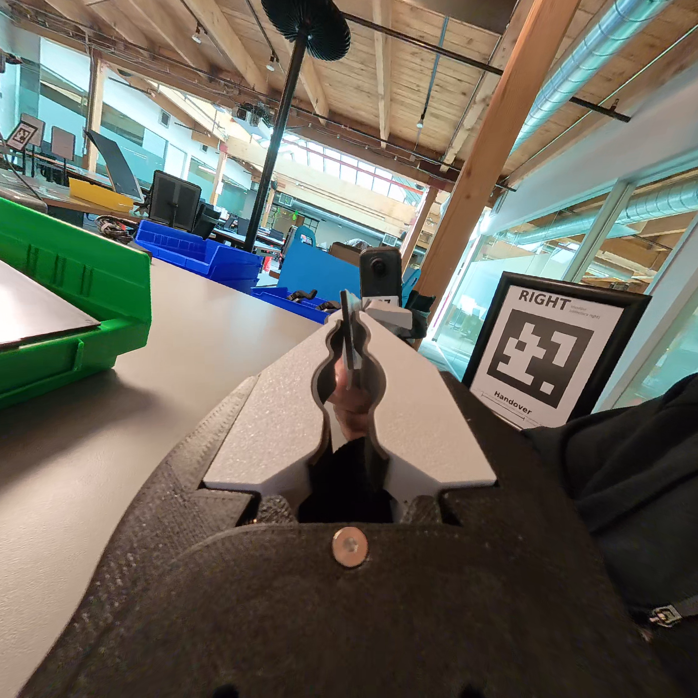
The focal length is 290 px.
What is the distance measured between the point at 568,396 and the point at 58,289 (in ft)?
2.295

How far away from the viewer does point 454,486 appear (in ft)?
0.207

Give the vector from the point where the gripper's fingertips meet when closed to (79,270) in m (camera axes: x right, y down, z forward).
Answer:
(-0.221, -0.047, 0.087)

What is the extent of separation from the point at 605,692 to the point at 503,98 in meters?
2.019

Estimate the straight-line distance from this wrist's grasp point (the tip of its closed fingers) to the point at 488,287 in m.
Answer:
5.115

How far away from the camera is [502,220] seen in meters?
4.974

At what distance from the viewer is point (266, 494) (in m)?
0.063

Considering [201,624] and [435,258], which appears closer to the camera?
[201,624]

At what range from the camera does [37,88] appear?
193.78 inches

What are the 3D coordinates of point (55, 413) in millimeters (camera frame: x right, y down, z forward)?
(-190, 42, 190)

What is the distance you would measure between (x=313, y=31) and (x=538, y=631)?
1.930 m

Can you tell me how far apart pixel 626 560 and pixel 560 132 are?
5.280m

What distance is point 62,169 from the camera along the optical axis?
4.112 m

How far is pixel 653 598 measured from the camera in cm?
19.6

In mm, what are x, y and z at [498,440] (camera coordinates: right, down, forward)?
(37, 23, 73)

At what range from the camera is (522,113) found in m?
1.443

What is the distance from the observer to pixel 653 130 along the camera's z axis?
2.258 m

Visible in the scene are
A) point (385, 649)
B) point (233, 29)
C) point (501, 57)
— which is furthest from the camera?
point (233, 29)

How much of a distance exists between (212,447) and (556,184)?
4.751m

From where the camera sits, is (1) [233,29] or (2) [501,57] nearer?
(2) [501,57]

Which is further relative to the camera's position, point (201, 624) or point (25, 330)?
point (25, 330)

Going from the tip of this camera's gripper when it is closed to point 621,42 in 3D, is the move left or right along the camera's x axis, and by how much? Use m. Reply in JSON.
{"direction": "right", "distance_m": 1.514}

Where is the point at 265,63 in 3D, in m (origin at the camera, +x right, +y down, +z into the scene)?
(-1.336, -4.599, 4.710)

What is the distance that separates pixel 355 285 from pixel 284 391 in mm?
814

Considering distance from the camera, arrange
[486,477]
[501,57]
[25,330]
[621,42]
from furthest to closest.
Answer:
[501,57] → [621,42] → [25,330] → [486,477]

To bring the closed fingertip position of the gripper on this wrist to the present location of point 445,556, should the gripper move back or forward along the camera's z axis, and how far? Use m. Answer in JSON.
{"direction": "back", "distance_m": 0.103}

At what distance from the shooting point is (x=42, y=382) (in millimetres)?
179
